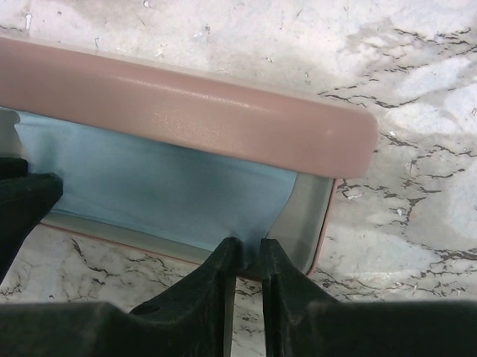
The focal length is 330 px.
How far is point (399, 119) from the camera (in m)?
0.142
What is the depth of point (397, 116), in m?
0.142
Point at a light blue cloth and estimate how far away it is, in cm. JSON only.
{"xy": [197, 198], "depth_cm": 15.5}
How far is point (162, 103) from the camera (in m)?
0.112
